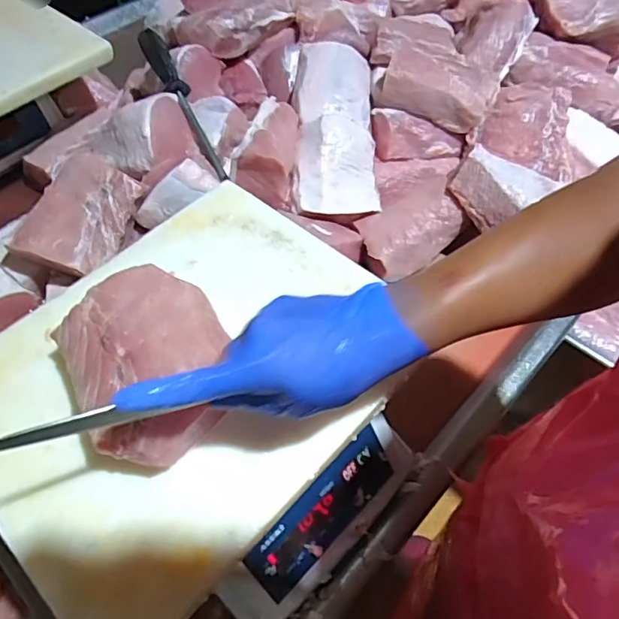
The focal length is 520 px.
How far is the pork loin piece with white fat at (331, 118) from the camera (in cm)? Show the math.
Opposite edges: (330, 42), (339, 215)
Real size ≈ 25.9 cm
Size in pixels = √((339 - 330)² + (215 - 42)²) = 173 px
Depth = focal length × real size / size in pixels = 520 × 25.9 / 173 = 77.8 cm
